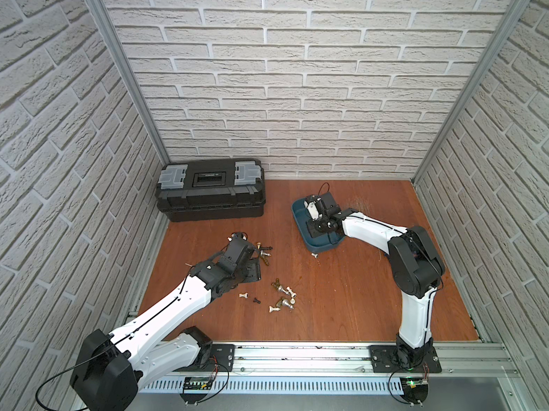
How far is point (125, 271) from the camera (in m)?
0.900
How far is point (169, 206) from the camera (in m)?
0.967
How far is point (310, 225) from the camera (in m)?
0.895
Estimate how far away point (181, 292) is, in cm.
51.2
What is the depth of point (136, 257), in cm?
96.7
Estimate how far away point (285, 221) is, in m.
1.078
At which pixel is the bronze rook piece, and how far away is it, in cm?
(278, 304), 85.0 cm
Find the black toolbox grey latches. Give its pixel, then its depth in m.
(221, 187), 0.955 m
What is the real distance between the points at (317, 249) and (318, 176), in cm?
43.8
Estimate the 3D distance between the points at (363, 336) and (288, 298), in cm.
26.2
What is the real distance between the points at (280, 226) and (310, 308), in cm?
34.9
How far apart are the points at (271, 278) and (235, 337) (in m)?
0.219
